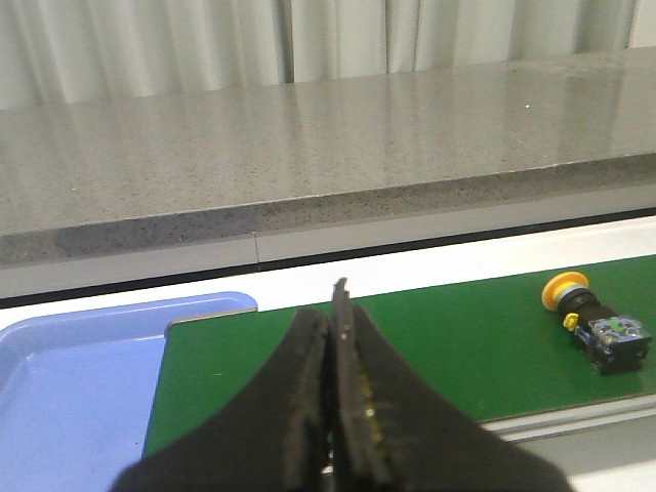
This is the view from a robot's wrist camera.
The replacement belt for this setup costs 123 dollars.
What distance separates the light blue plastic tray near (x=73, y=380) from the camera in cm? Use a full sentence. From where the picture was taken, the light blue plastic tray near (x=73, y=380) is about 47.9 centimeters away.
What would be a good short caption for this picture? Gripper above a green belt
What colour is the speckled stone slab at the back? The stone slab is grey-brown.
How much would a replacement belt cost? 123 dollars
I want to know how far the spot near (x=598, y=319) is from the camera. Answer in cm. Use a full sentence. The camera sees the spot near (x=598, y=319) at a depth of 36.6 centimeters.
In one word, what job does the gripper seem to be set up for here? Sorting
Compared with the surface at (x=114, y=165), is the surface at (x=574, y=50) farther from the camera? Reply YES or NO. YES.
